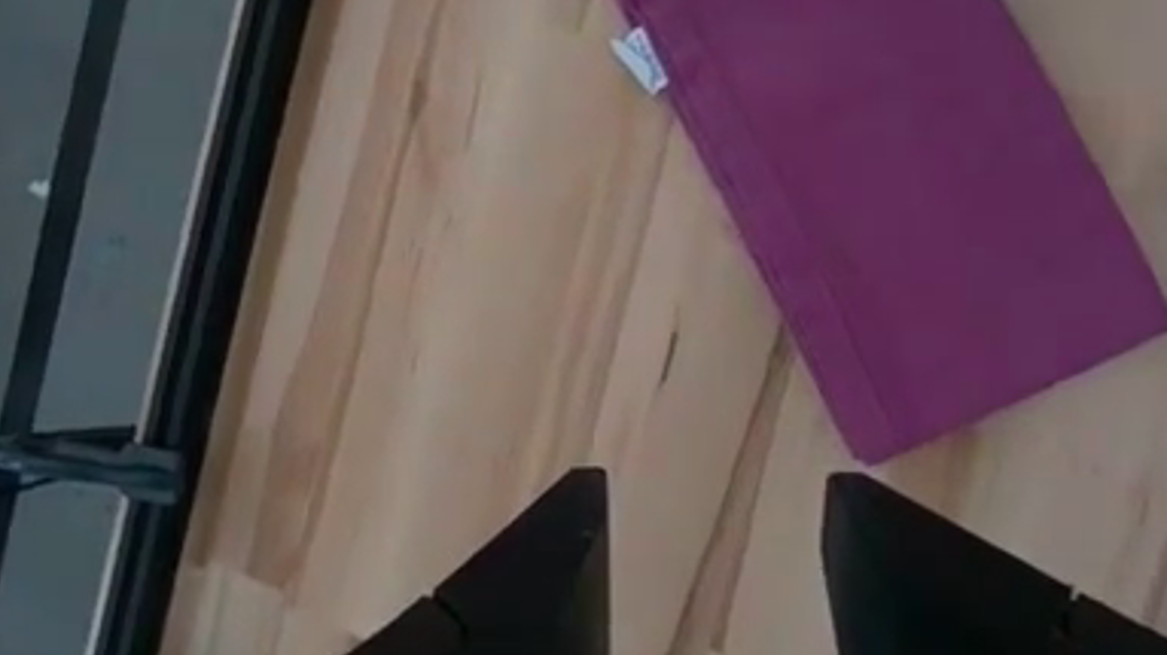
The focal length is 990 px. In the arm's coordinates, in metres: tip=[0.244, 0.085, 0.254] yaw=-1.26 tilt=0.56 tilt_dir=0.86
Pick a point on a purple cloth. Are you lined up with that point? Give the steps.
Purple cloth: pixel (866, 102)
Where the gripper would land: (885, 486)
Gap right in the picture ≈ -0.001 m
Gap up in the picture ≈ 0.139 m
Picture right, in the arm's axes = (cos(yaw), sin(yaw)) = (cos(-1.26), sin(-1.26)) = (0.306, -0.952)
Picture up, in the arm's axes = (-sin(yaw), cos(yaw)) = (0.952, 0.306)
Move = gap right * picture right + gap up * picture up = -0.001 * (0.306, -0.952) + 0.139 * (0.952, 0.306) = (0.132, 0.043) m
Goal = tip + move = (0.244, 0.085) + (0.132, 0.043) = (0.376, 0.128) m
Length of the move = sqrt(0.132^2 + 0.043^2) = 0.139 m
Lined up (within 0.02 m)? 0.139 >= 0.02, so no
